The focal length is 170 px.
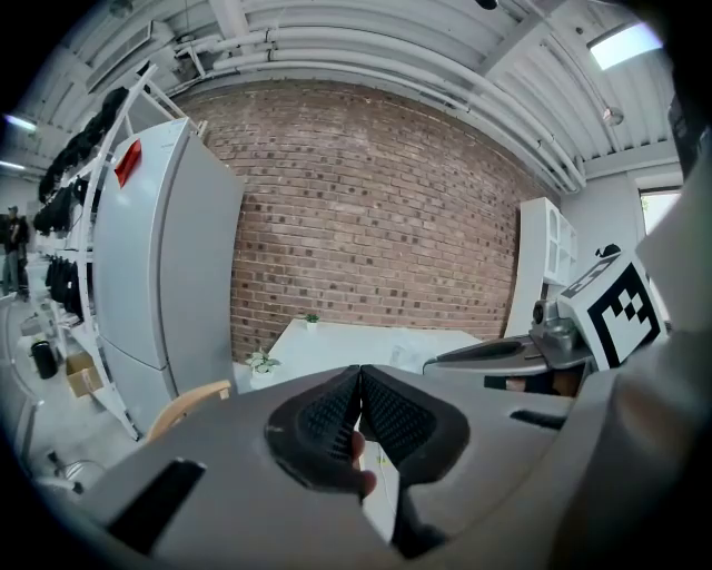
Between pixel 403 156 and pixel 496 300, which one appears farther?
pixel 496 300

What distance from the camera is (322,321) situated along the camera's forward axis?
102.6 cm

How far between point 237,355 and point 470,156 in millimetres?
2362

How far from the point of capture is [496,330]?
1281 mm

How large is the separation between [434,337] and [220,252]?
1.325 metres

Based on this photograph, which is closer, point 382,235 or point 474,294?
point 382,235

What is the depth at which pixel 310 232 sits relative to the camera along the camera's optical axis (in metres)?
0.960

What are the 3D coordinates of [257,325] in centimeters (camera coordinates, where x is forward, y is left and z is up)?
(96.6, 64.9, -26.6)

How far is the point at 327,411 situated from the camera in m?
0.068

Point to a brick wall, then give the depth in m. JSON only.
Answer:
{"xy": [378, 212], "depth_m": 1.010}

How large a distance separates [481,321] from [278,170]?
1889 mm

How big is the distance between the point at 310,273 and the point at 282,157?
78.3cm

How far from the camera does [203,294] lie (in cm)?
61.0

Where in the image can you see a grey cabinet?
[167,257]

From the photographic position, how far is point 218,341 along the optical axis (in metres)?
0.749

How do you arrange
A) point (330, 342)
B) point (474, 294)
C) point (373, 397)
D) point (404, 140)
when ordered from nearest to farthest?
point (373, 397), point (330, 342), point (404, 140), point (474, 294)

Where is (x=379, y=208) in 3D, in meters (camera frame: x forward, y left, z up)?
(1.009, -0.132, 0.478)

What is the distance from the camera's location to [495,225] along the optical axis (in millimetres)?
1172

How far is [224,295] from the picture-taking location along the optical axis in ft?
2.605
